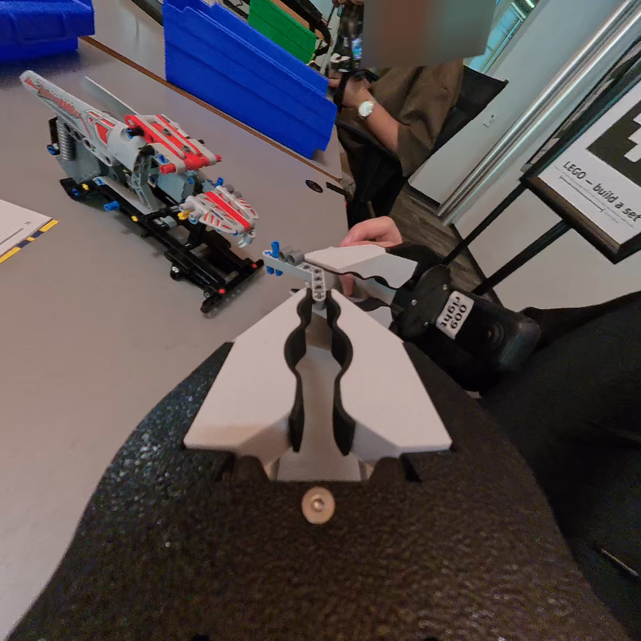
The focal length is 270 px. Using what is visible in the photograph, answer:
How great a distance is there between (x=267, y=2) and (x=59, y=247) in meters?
1.484

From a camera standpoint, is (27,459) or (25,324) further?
(25,324)

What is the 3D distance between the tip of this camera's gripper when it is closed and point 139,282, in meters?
0.154

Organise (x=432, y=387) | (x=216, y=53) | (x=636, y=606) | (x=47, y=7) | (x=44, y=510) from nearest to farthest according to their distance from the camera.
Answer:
(x=432, y=387) → (x=44, y=510) → (x=636, y=606) → (x=47, y=7) → (x=216, y=53)

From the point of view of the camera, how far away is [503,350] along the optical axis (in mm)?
200

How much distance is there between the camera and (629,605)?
0.156 metres

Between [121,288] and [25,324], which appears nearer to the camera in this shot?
[25,324]

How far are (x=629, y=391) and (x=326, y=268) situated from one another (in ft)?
0.829

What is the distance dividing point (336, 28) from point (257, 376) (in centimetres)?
446.8

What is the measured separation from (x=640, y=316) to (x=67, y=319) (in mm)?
458

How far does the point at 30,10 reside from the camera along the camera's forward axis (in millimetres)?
271

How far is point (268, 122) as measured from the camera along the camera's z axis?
0.491 metres

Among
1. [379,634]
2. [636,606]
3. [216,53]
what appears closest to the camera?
[379,634]

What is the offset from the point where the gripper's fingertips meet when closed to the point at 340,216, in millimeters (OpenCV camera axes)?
(34, -160, 300)

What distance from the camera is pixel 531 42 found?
2641mm

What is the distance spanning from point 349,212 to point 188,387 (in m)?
1.115

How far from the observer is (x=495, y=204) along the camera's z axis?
302.5 centimetres

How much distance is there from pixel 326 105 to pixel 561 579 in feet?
1.950

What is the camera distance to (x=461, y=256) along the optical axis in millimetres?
3025

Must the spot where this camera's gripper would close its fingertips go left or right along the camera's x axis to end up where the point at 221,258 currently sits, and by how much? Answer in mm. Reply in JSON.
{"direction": "left", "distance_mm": 91}

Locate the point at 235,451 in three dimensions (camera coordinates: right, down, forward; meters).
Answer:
(-0.020, 0.031, 0.063)

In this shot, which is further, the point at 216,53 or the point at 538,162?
the point at 538,162

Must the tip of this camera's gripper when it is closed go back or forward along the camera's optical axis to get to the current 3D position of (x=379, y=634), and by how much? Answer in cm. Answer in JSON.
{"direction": "back", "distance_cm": 11.6}

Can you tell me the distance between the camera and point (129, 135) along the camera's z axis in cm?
17.9

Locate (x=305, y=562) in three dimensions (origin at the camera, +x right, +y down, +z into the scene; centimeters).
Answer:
(-0.2, 3.9, 4.3)

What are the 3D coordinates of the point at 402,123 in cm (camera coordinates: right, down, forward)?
(25.9, -62.0, 84.7)

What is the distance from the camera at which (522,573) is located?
1.66 inches
